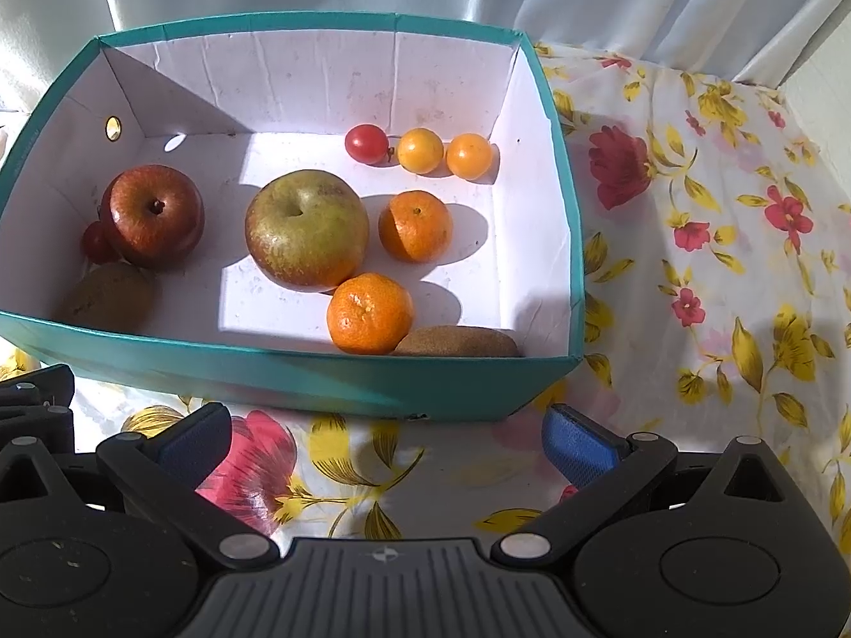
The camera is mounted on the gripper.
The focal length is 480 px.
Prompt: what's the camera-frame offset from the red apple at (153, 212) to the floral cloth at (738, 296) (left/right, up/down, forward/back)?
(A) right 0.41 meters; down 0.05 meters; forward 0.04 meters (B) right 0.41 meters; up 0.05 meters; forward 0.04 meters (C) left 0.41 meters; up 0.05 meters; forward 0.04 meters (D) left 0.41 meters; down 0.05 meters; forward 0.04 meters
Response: (A) right 0.41 meters; down 0.05 meters; forward 0.04 meters

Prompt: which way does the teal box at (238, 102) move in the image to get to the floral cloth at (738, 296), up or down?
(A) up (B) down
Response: (B) down

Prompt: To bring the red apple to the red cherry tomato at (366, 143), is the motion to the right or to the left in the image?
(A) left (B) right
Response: (B) right

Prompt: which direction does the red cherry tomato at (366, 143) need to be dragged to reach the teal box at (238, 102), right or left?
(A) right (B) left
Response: (B) left

